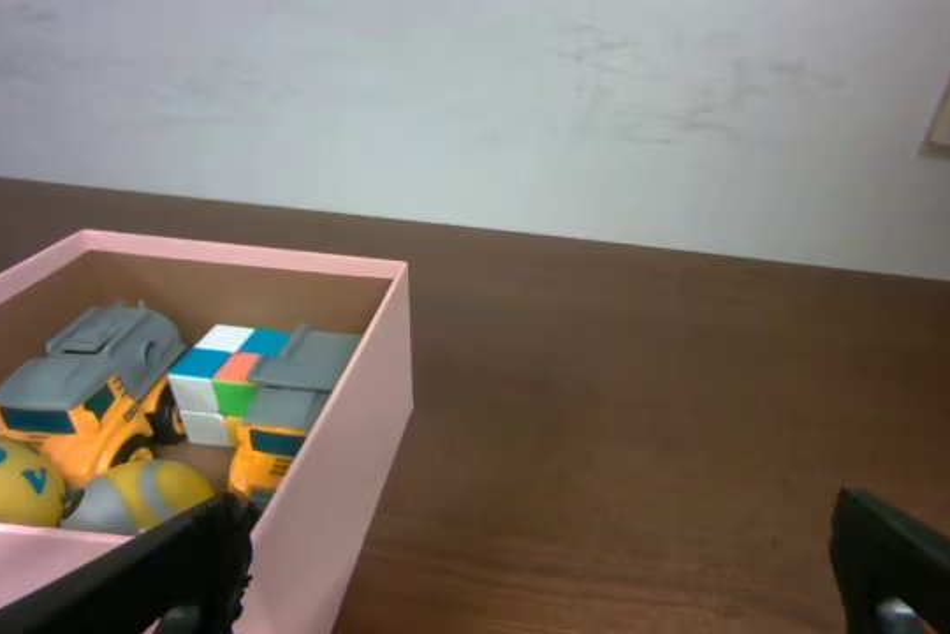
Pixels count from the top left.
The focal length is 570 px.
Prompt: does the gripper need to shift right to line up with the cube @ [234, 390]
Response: No.

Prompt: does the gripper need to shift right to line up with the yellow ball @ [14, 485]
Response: No.

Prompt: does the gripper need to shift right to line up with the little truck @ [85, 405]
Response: No.

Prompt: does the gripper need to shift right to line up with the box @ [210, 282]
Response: No.

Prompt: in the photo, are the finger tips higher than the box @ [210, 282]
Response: No.

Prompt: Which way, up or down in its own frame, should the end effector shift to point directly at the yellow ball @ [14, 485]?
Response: In the gripper frame, pointing straight at the yellow ball @ [14, 485] requires the gripper to move down.

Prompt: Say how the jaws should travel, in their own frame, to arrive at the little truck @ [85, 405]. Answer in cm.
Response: The hand-frame displacement from the fingertips to the little truck @ [85, 405] is 20.5cm left, 7.6cm down and 14.8cm forward.

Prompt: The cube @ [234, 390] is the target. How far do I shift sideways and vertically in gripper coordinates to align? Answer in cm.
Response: The sideways and vertical offset from the gripper's axis to the cube @ [234, 390] is 15.5cm left and 9.1cm down.

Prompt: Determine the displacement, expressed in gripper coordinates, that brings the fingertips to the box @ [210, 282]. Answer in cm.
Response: In the gripper frame, the offset from the fingertips to the box @ [210, 282] is 18.4cm left, 4.9cm down and 23.5cm forward.

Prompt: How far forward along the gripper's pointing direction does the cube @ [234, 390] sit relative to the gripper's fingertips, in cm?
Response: Counting only the direction the gripper points, the cube @ [234, 390] is ahead of the jaw tips by 18.6cm.

